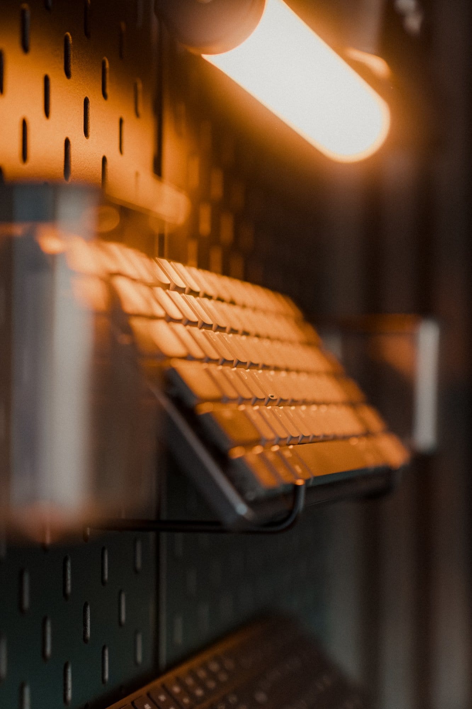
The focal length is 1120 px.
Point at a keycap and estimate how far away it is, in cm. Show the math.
Location: (331, 457)
Opposite edges: (297, 456), (365, 459)
Apparent size = √((365 - 297)² + (459 - 456)²) = 68 px
Real size ≈ 4.7 cm
Depth = focal length · real size / apparent size = 1120 · 4.7 / 68 = 77.4 cm
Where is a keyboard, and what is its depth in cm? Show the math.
Location: (239, 373)
Opposite edges: (72, 240), (372, 478)
Apparent size = √((372 - 72)² + (478 - 240)²) = 383 px
Real size ≈ 25.8 cm
Depth = focal length · real size / apparent size = 1120 · 25.8 / 383 = 75.4 cm
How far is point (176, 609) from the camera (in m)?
0.904
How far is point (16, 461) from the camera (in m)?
0.687
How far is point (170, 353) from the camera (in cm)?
69.5
